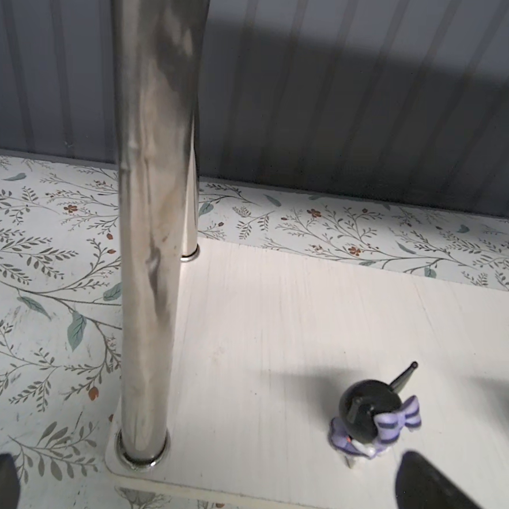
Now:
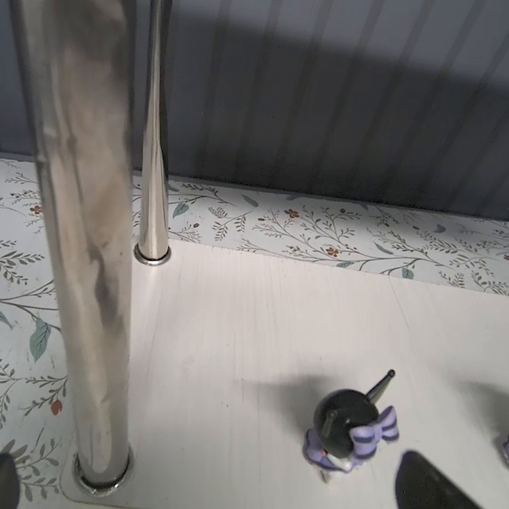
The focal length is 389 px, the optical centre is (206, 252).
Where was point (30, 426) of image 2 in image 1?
[70, 409]
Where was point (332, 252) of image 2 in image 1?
[355, 251]
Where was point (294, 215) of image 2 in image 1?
[317, 214]
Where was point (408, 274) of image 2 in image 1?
[431, 273]
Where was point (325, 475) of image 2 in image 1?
[350, 460]
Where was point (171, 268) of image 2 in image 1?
[200, 265]
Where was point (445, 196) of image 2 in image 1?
[469, 196]
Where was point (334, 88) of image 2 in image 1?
[357, 90]
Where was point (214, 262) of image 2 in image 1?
[241, 259]
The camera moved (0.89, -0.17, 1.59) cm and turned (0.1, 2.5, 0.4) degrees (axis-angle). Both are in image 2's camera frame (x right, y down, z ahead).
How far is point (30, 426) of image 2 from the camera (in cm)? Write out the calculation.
Match in image 1: (70, 409)
Lens distortion: small, but non-square pixels can throw off triangulation
Depth by eye ≈ 27.5 cm
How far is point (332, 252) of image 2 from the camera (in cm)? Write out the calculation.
Match in image 1: (355, 251)
Lens distortion: small
With the camera's turn undone = (355, 251) rotated by (-0.1, -2.5, -0.4) degrees = (336, 251)
Shift in x = 336 − 332 = 4 px, too small to triangulate
Depth by eye ≈ 47.2 cm
